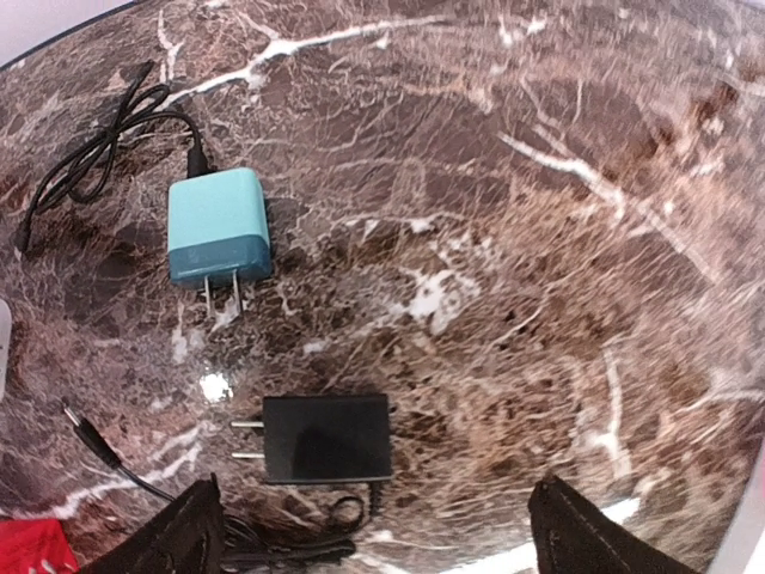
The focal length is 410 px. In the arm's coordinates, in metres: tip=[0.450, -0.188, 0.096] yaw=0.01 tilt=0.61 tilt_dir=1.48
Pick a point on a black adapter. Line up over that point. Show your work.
Black adapter: pixel (324, 438)
Spot straight below the gripper: (371, 460)
Offset right in the image ≈ -0.018 m
Offset up in the image ≈ 0.009 m
Image right, in the arm's axes = (cos(yaw), sin(yaw)) = (cos(0.01), sin(0.01)) = (1.000, 0.010)
Image up, in the arm's axes = (-sin(yaw), cos(yaw)) = (-0.010, 1.000)
Move = offset right × image right + offset up × image up = -0.018 × (1.000, 0.010) + 0.009 × (-0.010, 1.000) = (-0.018, 0.009) m
Target = tip + move = (0.450, -0.188) + (-0.018, 0.009) = (0.432, -0.179) m
Length of the move = √((-0.018)² + 0.009²) = 0.02012 m
Already lined up (within 0.02 m)? 0.02012 ≥ 0.02, so no
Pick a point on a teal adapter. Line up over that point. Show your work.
Teal adapter: pixel (216, 226)
Spot straight below the gripper: (371, 460)
Offset right in the image ≈ -0.061 m
Offset up in the image ≈ 0.090 m
Image right, in the arm's axes = (cos(yaw), sin(yaw)) = (cos(0.01), sin(0.01)) = (1.000, 0.010)
Image up, in the arm's axes = (-sin(yaw), cos(yaw)) = (-0.010, 1.000)
Move = offset right × image right + offset up × image up = -0.061 × (1.000, 0.010) + 0.090 × (-0.010, 1.000) = (-0.062, 0.089) m
Target = tip + move = (0.450, -0.188) + (-0.062, 0.089) = (0.388, -0.099) m
Length of the move = √((-0.062)² + 0.089²) = 0.108 m
Already lined up (within 0.02 m)? 0.108 ≥ 0.02, so no
